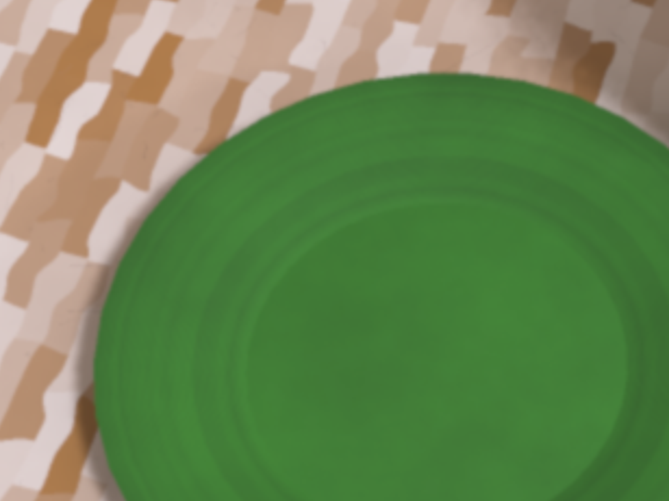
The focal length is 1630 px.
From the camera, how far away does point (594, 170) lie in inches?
24.77

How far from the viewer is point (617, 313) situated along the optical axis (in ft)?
1.981

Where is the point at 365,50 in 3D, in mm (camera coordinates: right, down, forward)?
(14, -83, 691)

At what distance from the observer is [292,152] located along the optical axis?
64.6cm

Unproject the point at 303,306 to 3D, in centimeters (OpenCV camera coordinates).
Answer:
(-1.2, 2.1, 62.0)

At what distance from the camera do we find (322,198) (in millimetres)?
641

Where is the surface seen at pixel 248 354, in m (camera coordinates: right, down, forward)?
(-0.032, 0.039, 0.611)

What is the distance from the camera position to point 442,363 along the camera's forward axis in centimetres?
60.0

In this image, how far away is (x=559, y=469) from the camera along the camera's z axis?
0.572 m

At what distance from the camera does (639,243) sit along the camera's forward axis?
24.10 inches

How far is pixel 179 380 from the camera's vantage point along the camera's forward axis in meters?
0.599

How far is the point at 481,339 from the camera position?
604 mm
